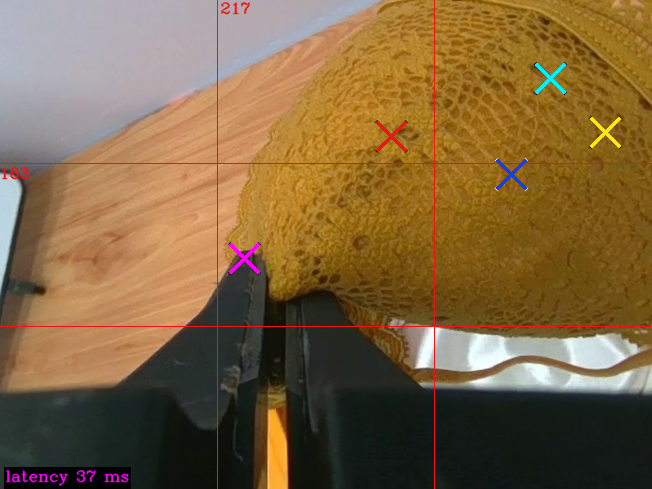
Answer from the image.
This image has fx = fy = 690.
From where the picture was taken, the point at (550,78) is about 0.123 m away.
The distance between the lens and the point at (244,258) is 0.130 m.
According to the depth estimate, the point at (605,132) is 0.127 m from the camera.
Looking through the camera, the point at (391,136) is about 0.115 m away.
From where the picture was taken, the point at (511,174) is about 0.119 m away.
